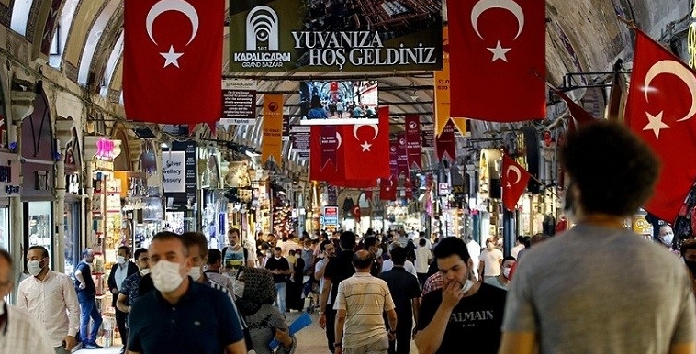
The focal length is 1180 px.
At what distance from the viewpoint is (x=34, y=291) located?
9.60 meters

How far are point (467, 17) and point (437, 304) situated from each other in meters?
7.03

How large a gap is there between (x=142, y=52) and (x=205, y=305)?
720 cm

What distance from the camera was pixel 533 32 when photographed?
12.6m

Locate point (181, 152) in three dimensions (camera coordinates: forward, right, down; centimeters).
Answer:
(2997, -424, -62)

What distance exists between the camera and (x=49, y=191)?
1973cm

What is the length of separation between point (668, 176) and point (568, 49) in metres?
15.5

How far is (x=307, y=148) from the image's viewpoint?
126ft

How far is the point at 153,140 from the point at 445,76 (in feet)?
31.8

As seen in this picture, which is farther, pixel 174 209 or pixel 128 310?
pixel 174 209

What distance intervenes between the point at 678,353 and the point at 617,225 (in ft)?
1.22

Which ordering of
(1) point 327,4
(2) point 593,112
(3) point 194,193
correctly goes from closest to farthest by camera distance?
1. (1) point 327,4
2. (2) point 593,112
3. (3) point 194,193

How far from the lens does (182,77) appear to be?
11995 mm

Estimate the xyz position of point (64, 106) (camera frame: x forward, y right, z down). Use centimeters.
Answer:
(2073, -499, -124)

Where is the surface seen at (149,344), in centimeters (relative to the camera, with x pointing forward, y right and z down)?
(513, -87, 73)

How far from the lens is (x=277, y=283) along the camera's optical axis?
2018 centimetres

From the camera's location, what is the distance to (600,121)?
323cm

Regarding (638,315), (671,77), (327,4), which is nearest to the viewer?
(638,315)

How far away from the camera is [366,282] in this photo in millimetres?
10075

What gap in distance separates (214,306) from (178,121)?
699cm

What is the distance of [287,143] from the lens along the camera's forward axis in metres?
55.9

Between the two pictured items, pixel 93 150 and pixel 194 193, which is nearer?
pixel 93 150

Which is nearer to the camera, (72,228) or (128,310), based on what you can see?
(128,310)
